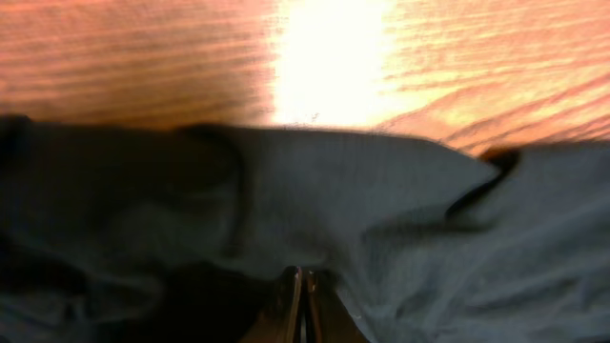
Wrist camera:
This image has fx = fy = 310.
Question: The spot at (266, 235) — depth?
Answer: 140 millimeters

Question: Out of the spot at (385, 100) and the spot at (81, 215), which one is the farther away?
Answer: The spot at (385, 100)

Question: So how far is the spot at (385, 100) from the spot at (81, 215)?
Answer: 141 millimeters

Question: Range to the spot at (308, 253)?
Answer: 145 millimeters

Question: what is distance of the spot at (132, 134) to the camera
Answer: 124 millimeters

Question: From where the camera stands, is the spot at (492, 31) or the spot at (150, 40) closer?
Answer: The spot at (150, 40)

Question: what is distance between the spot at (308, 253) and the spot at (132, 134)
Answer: 92 millimeters

